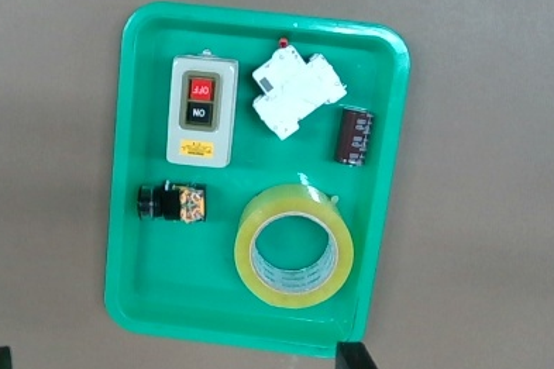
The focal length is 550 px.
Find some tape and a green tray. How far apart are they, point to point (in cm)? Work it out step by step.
Tape: pixel (293, 289), depth ≈ 53.3 cm
Green tray: pixel (174, 283), depth ≈ 58.0 cm
Difference in the image plane ≈ 12.0 cm
Depth difference = 58.0 − 53.3 = 4.7 cm
Distance = √(difference in the image plane² + depth difference²) = √(12.0² + 4.7²) = 12.9 cm
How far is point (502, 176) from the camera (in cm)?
53.1
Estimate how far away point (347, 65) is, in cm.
52.0
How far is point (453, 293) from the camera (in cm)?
55.9
